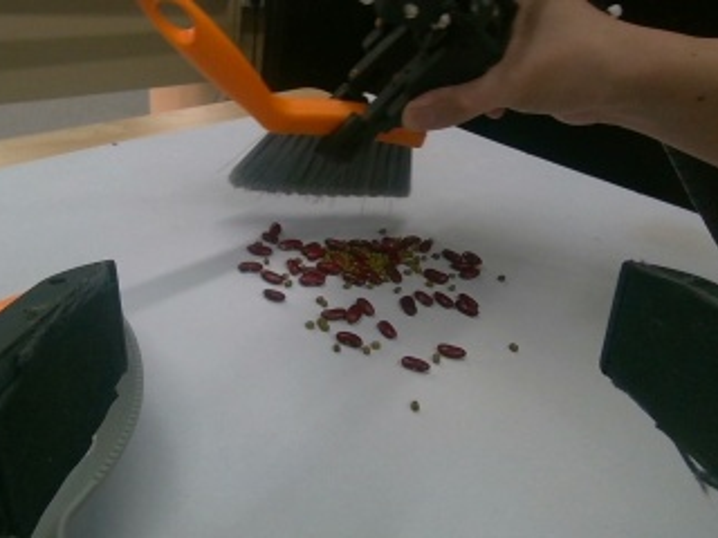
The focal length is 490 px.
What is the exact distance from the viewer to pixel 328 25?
126.1cm

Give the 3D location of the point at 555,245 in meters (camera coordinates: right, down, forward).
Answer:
(0.162, -0.020, 0.423)

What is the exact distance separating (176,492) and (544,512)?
15.4 centimetres

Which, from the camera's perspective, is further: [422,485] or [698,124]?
[698,124]

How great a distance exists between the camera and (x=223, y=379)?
235mm

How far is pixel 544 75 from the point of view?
279 mm

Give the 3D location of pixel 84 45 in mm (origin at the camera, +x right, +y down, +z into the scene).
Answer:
(-813, -662, 1361)

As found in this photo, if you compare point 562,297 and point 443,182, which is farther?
point 443,182

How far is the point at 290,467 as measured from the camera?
205 millimetres

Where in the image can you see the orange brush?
[308, 140]

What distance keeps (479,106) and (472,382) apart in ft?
0.497

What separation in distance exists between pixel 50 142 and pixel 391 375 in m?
0.398

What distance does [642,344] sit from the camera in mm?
90

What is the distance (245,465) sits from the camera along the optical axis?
20.1cm

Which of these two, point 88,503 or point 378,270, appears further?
point 378,270

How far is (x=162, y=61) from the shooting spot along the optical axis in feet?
5.101

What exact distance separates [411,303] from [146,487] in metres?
0.186

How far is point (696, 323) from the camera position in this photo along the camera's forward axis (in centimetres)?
8.0
